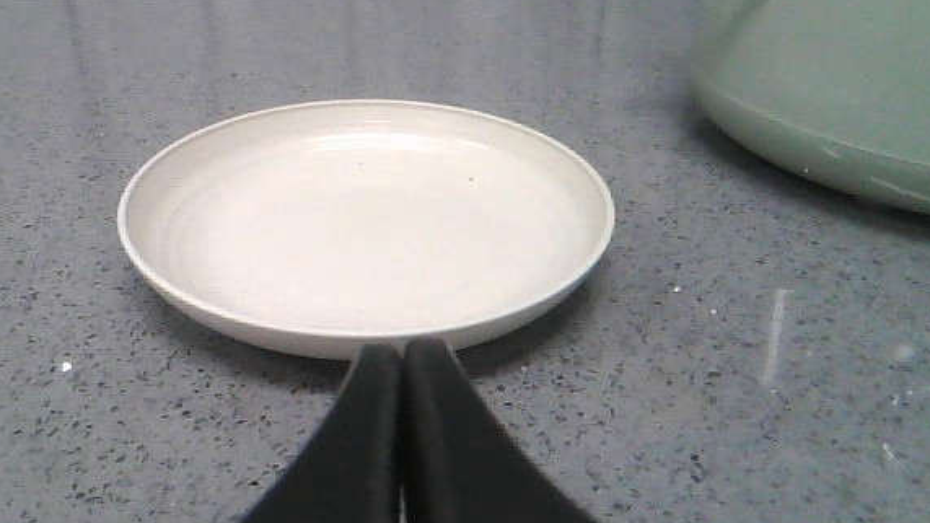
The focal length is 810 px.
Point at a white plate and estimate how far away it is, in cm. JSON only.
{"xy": [313, 228], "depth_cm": 34.2}
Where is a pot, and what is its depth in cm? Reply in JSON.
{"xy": [813, 61], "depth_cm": 34.8}
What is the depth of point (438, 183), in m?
0.38
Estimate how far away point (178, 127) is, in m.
0.45
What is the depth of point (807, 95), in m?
0.35
